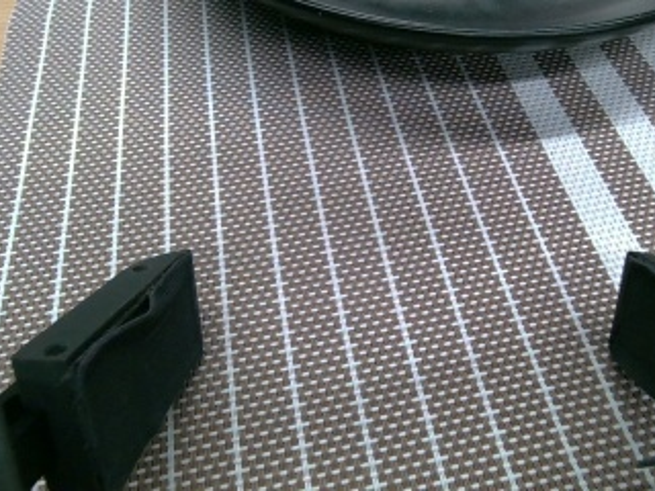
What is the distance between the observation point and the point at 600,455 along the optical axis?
0.08m

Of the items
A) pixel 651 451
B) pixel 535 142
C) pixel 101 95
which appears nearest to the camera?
pixel 651 451

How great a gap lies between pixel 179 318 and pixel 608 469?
86mm

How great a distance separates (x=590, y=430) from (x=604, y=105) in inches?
3.61

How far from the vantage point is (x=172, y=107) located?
0.13 meters

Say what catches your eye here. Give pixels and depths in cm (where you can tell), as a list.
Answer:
- black plate [465, 15]
- striped placemat [342, 205]: 11.4 cm

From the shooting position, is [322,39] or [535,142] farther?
[322,39]

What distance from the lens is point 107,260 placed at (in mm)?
112

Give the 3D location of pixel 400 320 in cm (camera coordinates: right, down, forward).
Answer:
(1.6, 1.7, 9.9)

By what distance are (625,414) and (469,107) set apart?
0.09 m

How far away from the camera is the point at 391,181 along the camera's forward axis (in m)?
0.12

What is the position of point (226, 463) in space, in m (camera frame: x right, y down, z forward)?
(-0.020, 0.043, 0.089)

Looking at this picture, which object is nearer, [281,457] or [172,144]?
[281,457]

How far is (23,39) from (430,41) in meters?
0.13

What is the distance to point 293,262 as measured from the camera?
0.11 metres

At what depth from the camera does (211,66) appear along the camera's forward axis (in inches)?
5.54

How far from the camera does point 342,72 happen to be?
0.14 meters

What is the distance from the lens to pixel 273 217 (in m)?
0.11
